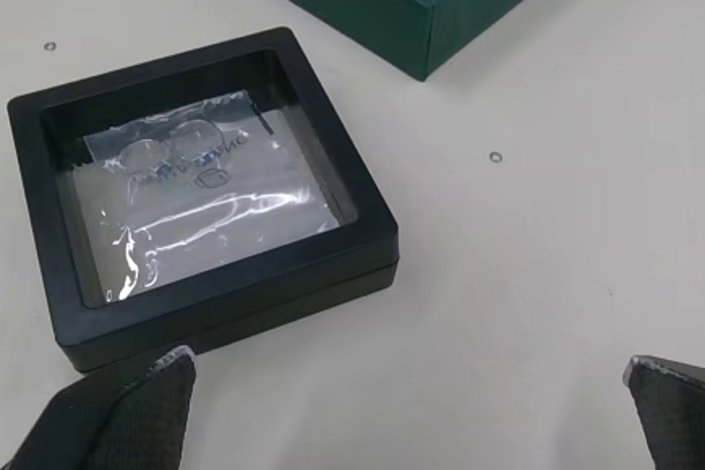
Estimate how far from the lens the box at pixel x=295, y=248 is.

Maybe 125 mm.

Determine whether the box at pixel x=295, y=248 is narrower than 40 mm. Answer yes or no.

no

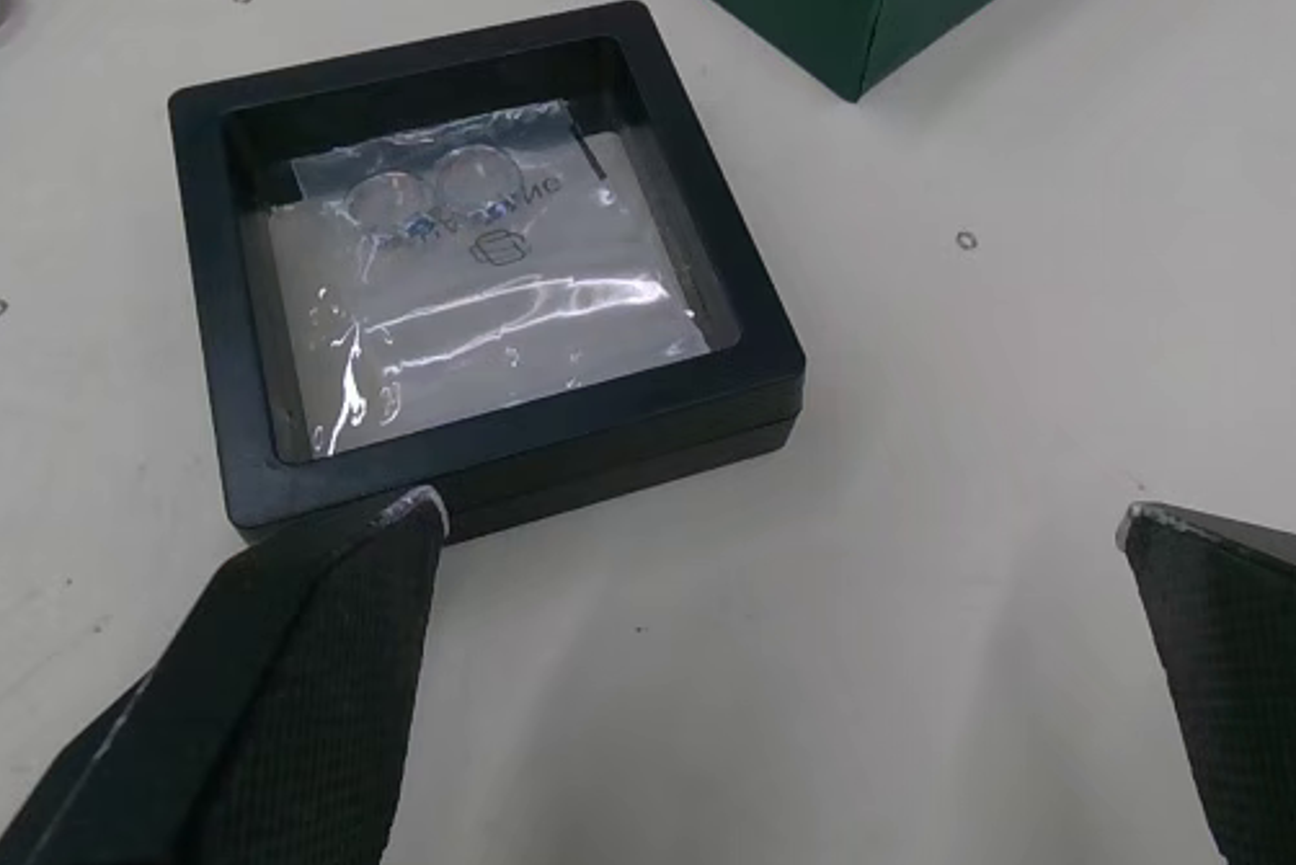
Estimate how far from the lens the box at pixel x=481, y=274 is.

Maybe 140 mm.

